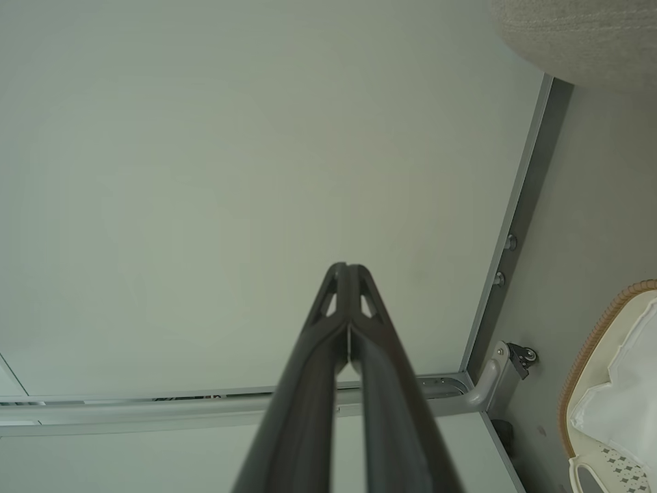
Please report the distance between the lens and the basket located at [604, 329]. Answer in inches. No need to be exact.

15

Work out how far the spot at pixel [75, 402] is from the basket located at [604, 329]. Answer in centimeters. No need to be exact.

112

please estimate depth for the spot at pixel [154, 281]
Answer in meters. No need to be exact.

0.69

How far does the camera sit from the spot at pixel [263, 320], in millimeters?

773

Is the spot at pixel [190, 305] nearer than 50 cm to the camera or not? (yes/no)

No

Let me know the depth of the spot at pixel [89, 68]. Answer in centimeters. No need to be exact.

50

